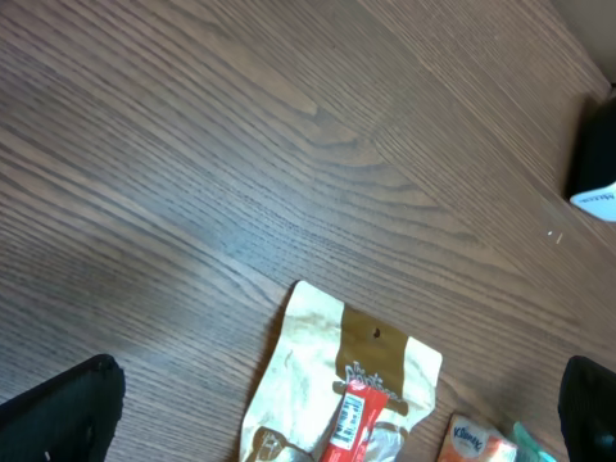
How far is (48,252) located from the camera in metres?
0.231

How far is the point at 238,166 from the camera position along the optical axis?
27.3 cm

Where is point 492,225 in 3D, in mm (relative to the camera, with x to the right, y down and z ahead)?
(168, -5, 370)

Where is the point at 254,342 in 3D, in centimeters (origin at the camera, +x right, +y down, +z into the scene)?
(-3.5, 7.4, 27.9)

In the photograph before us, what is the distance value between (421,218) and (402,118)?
0.082 metres

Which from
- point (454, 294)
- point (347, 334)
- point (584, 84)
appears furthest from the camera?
point (584, 84)

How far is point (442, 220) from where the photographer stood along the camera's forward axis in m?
0.345

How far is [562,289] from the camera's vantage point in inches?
16.35

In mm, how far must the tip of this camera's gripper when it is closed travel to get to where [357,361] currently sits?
206

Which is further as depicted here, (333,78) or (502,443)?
(502,443)

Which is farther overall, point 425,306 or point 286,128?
point 425,306

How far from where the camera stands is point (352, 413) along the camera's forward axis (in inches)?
10.67

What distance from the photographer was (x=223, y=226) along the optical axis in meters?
0.270

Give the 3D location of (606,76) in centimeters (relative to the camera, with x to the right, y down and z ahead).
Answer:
(33.4, -17.4, 44.1)

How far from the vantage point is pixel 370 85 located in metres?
0.313

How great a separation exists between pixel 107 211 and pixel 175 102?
76mm

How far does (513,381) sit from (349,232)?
23.4 centimetres

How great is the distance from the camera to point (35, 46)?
0.227 meters

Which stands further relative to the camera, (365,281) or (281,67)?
(365,281)

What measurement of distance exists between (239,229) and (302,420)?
0.130 metres

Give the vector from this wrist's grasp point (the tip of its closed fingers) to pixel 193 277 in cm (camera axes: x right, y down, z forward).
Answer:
(-7.6, -0.5, 16.7)

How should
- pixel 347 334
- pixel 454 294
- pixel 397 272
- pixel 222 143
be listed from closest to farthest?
1. pixel 222 143
2. pixel 347 334
3. pixel 397 272
4. pixel 454 294

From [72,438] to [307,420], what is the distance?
0.694ft

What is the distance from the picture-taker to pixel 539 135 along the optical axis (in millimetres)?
396

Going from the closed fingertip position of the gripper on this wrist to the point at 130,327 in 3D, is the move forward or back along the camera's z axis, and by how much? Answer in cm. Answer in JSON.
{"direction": "forward", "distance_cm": 15.3}

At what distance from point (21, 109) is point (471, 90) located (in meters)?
0.327

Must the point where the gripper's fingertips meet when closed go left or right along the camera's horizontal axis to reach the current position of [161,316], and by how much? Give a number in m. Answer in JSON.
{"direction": "left", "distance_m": 0.093}
